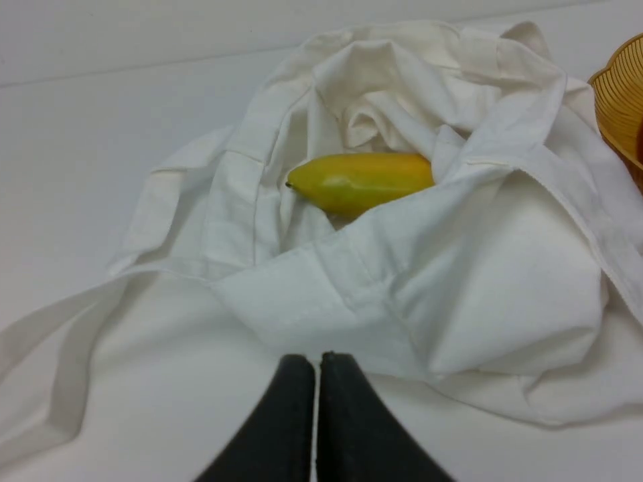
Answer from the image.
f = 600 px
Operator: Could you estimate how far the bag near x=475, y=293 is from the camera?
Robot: 246 mm
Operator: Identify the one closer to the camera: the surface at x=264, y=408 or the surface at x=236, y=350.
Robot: The surface at x=264, y=408
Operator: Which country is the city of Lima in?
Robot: Lima is in Peru.
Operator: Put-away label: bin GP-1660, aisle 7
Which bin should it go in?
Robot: Bin GP-1660
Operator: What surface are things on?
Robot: A plain white surface
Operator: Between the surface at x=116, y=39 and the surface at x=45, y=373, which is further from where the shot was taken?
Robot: The surface at x=116, y=39
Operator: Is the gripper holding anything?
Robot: No, the gripper doesn't appear to be holding anything.
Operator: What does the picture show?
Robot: A yellow, fruit-like object rests in the folds of a white cloth bag with straps, with part of a woven basket at the right edge and a dark gripper at the bottom.
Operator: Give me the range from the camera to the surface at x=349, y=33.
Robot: 356 mm
